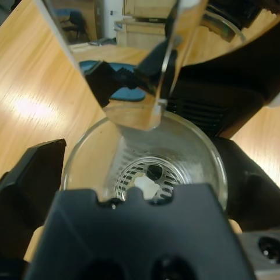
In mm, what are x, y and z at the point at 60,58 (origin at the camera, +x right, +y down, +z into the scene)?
(-122, -125, 269)

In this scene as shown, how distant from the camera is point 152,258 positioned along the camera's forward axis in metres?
0.040

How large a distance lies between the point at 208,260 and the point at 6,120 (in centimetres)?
28.6

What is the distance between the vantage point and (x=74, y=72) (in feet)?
0.834

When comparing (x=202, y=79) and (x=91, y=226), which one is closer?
(x=91, y=226)

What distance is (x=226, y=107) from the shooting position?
8.0 cm

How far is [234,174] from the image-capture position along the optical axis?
82 mm

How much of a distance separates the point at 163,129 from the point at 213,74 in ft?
0.135

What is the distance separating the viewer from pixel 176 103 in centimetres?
8.8

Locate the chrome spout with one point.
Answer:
(138, 88)

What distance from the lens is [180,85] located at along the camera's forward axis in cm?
7.6

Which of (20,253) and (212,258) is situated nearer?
(212,258)

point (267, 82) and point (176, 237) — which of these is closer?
point (176, 237)

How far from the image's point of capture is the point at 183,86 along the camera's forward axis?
76 mm

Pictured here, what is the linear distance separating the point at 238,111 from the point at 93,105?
0.184 metres

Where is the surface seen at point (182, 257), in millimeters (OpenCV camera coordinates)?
(10, 28, 40)

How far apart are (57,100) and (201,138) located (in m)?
0.212

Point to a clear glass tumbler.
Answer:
(145,164)

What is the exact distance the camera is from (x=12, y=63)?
0.913 feet
